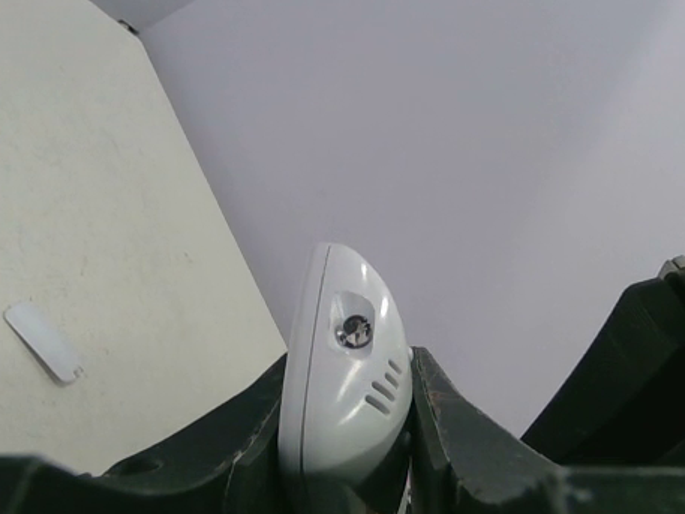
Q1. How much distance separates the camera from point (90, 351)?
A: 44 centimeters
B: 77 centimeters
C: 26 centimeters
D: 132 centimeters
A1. A

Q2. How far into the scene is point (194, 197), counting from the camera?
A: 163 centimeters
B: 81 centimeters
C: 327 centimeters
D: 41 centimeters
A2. B

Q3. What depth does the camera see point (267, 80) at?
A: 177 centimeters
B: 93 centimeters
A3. B

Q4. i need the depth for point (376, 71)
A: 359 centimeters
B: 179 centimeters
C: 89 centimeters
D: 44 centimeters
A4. C

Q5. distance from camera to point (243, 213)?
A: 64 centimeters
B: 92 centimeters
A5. B

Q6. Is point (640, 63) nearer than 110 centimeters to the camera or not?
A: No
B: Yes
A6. B

